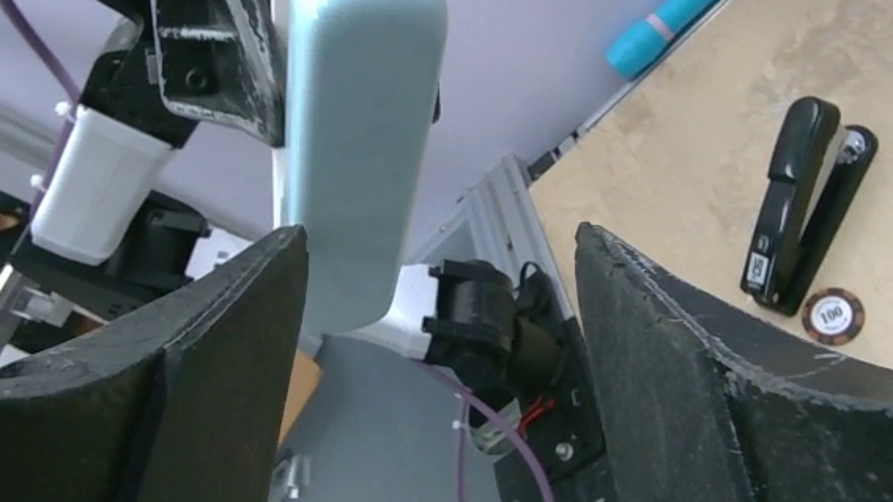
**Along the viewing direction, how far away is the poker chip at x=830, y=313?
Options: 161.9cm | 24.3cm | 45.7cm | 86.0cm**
45.7cm

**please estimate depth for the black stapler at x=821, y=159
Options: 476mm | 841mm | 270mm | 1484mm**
476mm

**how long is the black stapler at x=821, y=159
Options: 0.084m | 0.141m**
0.141m

